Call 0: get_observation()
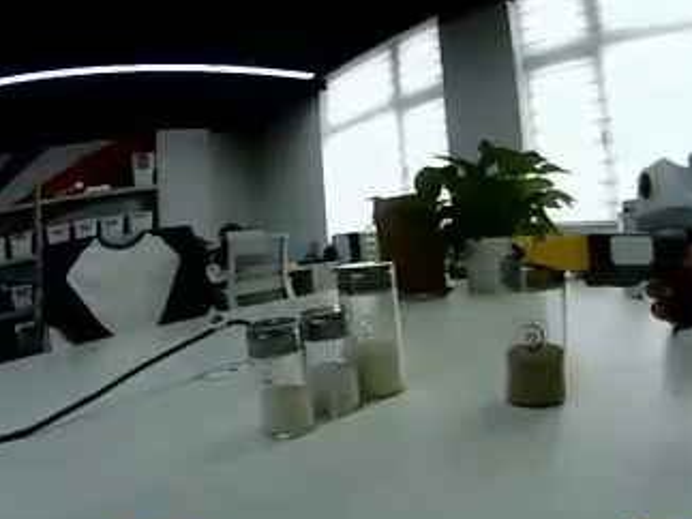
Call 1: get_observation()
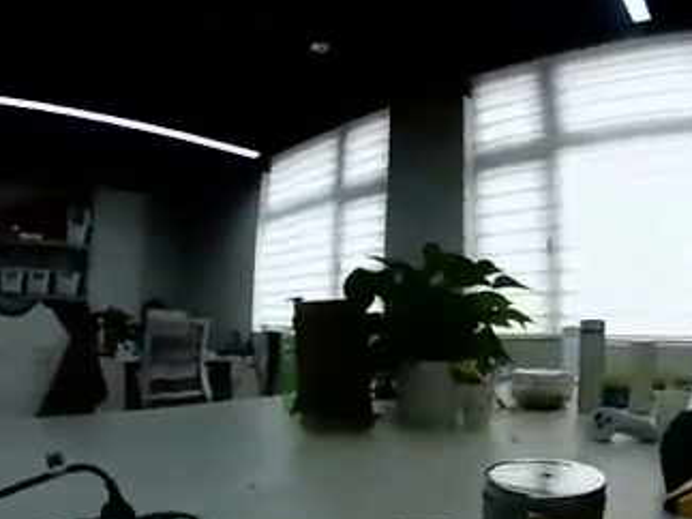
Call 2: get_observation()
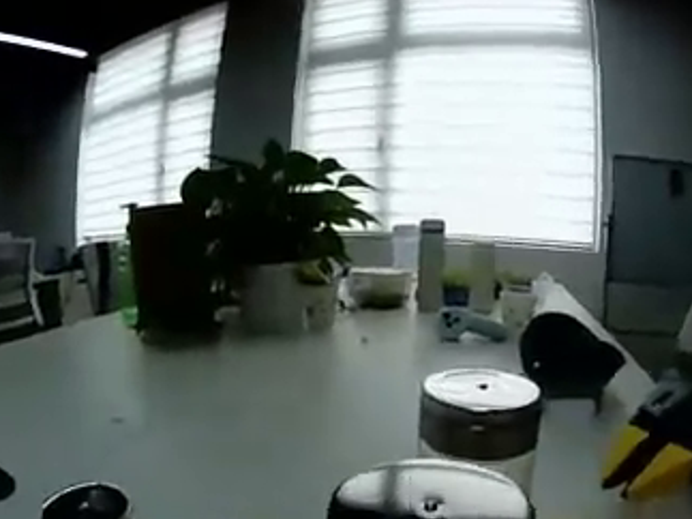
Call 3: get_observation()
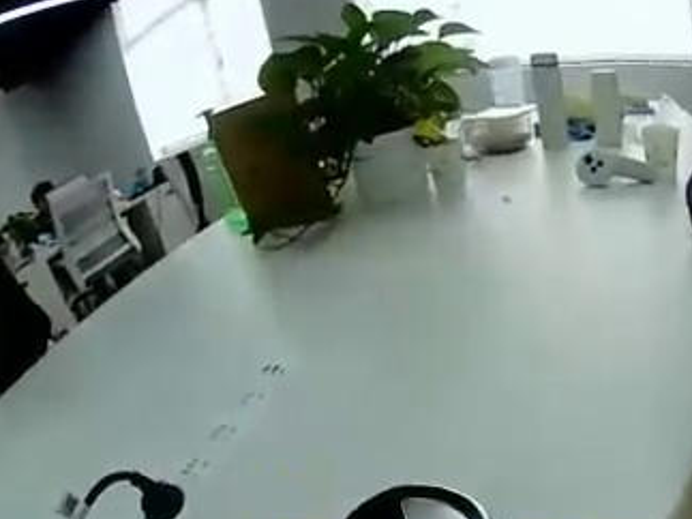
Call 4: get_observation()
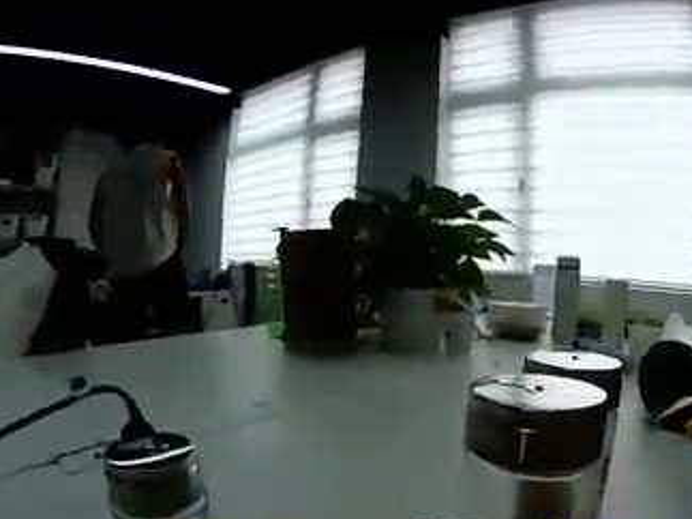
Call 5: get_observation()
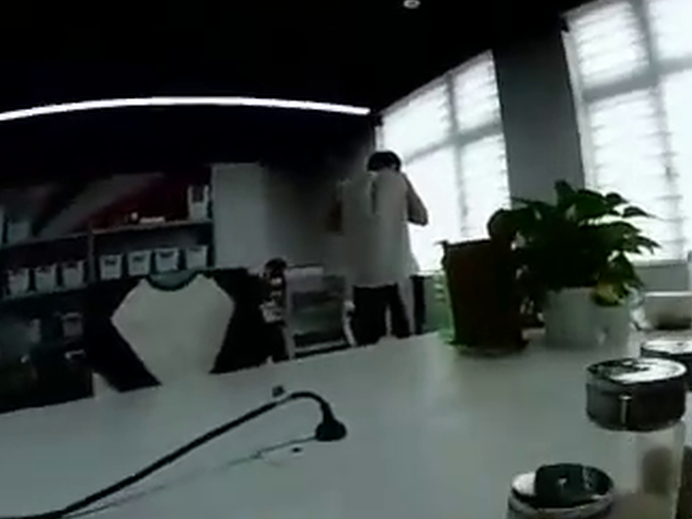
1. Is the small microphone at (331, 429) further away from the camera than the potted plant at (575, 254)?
No
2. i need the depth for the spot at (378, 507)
Approximately 0.319 m
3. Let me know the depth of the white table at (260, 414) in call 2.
Approximately 0.463 m
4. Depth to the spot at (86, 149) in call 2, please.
Approximately 3.665 m
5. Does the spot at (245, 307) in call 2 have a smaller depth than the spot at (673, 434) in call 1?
No
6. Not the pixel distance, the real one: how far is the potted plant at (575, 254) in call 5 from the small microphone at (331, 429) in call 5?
Approximately 0.673 m
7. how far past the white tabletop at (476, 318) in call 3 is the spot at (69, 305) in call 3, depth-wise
Approximately 1.948 m
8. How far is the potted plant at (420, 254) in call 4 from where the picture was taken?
Approximately 0.920 m
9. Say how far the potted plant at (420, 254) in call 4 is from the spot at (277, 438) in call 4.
Approximately 0.577 m
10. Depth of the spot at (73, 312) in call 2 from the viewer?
Approximately 2.613 m
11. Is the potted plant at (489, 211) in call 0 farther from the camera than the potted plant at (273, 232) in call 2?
Yes
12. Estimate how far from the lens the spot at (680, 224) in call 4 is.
Approximately 1.849 m
